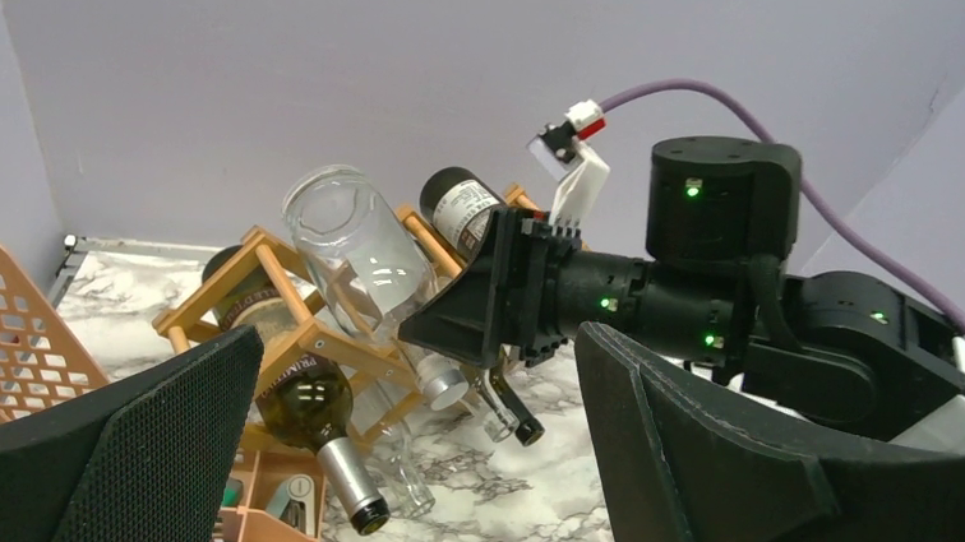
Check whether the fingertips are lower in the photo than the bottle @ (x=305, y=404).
No.
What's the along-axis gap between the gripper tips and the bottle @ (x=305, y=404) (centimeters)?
I'd say 11.4 centimeters.
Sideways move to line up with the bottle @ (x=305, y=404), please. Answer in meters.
Estimate: 0.100 meters left.
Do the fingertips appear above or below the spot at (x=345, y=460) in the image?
The fingertips appear above the spot at (x=345, y=460) in the image.
